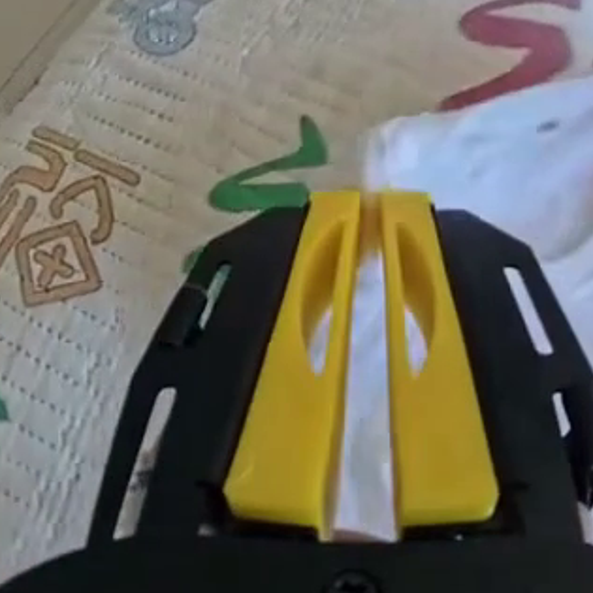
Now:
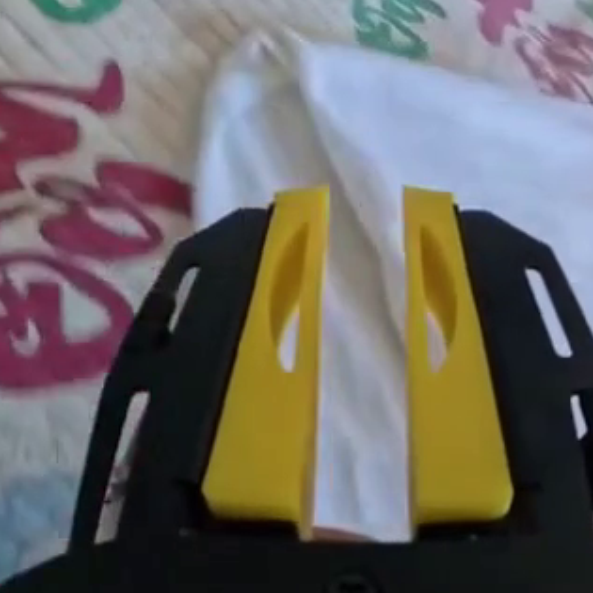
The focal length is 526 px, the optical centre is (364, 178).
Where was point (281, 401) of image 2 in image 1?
moved
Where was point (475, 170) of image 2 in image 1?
hidden
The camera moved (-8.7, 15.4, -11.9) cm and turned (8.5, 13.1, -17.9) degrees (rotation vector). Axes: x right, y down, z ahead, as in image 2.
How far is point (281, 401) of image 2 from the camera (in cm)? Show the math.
In image 1: it moved, so can't triangulate
Estimated depth ≈ 7.2 cm
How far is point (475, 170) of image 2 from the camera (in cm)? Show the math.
In image 1: hidden, so can't triangulate
Estimated depth ≈ 28.3 cm
